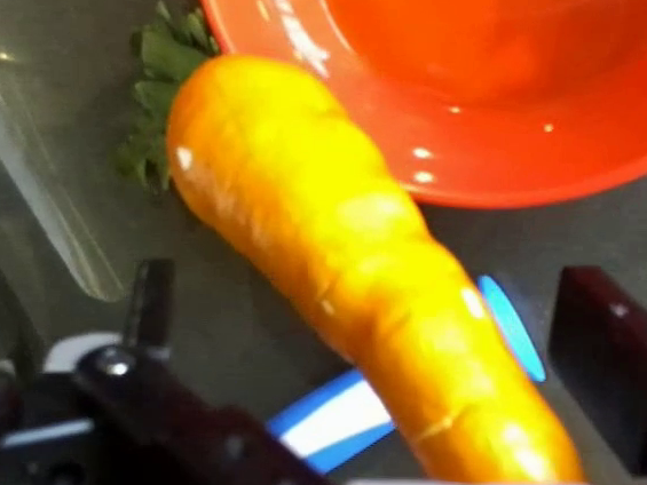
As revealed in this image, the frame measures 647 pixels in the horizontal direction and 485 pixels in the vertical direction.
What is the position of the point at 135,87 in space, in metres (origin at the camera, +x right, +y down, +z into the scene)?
(-0.059, -0.049, 0.260)

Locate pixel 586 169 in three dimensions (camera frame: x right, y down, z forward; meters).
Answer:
(0.058, -0.017, 0.197)

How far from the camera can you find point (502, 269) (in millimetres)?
243

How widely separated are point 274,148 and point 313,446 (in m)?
0.103

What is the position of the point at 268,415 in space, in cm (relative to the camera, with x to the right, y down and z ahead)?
(-1.8, 5.5, 27.0)

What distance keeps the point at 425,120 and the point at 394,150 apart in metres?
0.019

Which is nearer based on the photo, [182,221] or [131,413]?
[131,413]

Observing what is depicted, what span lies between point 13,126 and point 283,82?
0.428 feet

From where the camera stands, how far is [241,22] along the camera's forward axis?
21.3 cm

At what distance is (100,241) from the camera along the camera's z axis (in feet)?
0.904

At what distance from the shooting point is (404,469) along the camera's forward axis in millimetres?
258

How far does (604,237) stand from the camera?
236 mm

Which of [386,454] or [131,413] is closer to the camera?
[131,413]

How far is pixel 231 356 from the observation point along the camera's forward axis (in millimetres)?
270

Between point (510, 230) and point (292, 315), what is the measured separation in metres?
0.069

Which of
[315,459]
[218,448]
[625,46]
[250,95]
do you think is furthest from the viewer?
[315,459]

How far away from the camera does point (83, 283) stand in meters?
0.280

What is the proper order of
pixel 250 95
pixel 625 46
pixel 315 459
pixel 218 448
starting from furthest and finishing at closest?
pixel 315 459, pixel 625 46, pixel 250 95, pixel 218 448

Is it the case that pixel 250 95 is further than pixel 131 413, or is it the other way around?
pixel 250 95

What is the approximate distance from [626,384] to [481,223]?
0.099m

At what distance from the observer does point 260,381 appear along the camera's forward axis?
0.268 metres

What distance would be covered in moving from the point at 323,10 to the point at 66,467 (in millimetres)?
165

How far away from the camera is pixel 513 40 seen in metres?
0.231
